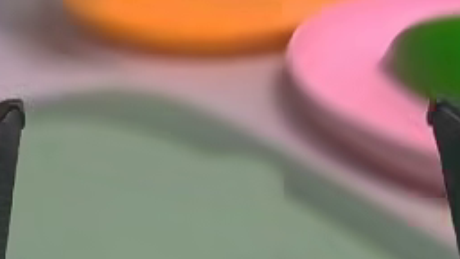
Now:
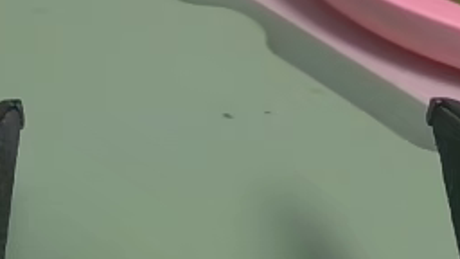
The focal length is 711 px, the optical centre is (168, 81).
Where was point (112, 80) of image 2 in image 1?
[135, 238]
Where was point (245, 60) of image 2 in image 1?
[264, 207]
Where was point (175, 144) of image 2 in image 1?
out of view
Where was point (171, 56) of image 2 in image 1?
[193, 209]
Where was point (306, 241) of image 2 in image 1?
out of view
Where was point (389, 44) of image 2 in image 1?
[410, 176]
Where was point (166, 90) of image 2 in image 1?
[186, 245]
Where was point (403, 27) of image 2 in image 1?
[418, 161]
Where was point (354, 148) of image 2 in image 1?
out of view
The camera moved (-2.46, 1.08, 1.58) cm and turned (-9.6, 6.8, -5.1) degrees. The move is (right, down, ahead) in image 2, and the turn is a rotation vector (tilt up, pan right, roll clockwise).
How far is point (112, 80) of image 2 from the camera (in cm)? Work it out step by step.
Same point in image 1: (135, 238)
Lens distortion: small
Corrected for the turn = (135, 238) rotated by (9.6, -6.8, 5.1) degrees = (43, 110)
Parallax in x = 43 - 112 = -69 px
Pixels from centre = 43 - 168 = -125 px
Depth = (focal length * move right - pixels from centre * move ahead) / parallax = (711 * (-2.46) - (-125) * 1.58) / (-69) = (-1749.06 - (-197.5)) / (-69) = -1551.56 / (-69) = 22.5 cm
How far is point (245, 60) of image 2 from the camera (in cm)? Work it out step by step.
Same point in image 1: (264, 207)
Lens distortion: small
Corrected for the turn = (264, 207) rotated by (9.6, -6.8, 5.1) degrees = (172, 90)
Parallax in x = 172 - 245 = -73 px
Pixels from centre = 172 - 168 = 4 px
Depth = (focal length * move right - pixels from centre * move ahead) / parallax = (711 * (-2.46) - 4 * 1.58) / (-73) = (-1749.06 - 6.32) / (-73) = -1755.38 / (-73) = 24.0 cm
